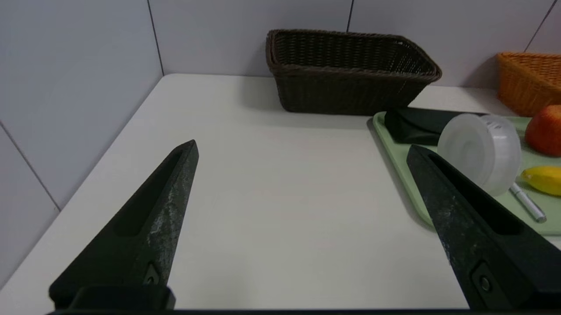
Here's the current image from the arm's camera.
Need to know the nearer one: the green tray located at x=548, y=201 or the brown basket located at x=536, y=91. The green tray.
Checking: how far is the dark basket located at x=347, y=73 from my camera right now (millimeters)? About 439 millimeters.
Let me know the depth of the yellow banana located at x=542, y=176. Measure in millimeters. About 376 millimeters.
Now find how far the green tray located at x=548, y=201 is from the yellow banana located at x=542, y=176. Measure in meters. About 0.036 meters.
